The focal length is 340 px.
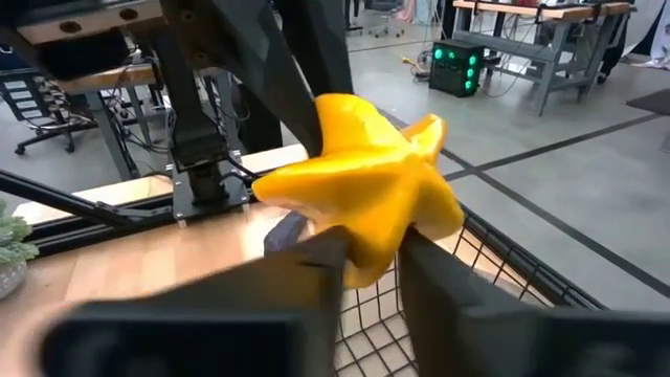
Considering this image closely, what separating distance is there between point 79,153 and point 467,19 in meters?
3.815

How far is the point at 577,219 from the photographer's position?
176.2 centimetres

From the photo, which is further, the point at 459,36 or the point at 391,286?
the point at 459,36

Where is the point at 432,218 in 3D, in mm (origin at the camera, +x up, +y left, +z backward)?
(-9, -30, -104)

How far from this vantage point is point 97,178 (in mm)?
2246

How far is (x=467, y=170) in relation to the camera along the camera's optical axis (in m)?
2.219

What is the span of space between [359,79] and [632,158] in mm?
2733

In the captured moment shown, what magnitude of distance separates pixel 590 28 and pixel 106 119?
154.01 inches

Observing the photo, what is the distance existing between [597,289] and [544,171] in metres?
0.980

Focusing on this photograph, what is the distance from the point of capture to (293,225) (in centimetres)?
51.6

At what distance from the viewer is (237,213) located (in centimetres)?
60.1

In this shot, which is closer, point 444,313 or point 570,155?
point 444,313

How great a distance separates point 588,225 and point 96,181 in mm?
2934

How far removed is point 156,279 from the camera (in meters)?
0.480

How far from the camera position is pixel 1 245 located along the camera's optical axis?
0.425 meters

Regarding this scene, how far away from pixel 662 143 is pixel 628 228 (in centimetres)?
121.1

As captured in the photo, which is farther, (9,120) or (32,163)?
(9,120)

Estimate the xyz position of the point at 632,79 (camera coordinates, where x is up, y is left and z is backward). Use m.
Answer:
(1.195, -3.237, -3.643)

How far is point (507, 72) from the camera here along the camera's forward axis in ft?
11.344

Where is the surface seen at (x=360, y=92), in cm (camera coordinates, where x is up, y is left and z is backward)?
(102.9, -27.2, -361.7)

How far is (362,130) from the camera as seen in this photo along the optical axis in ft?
0.369

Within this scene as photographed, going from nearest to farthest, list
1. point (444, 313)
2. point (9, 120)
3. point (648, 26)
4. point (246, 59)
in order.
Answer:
point (444, 313) → point (246, 59) → point (9, 120) → point (648, 26)

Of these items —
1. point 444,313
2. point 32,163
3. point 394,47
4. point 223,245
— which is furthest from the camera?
point 394,47
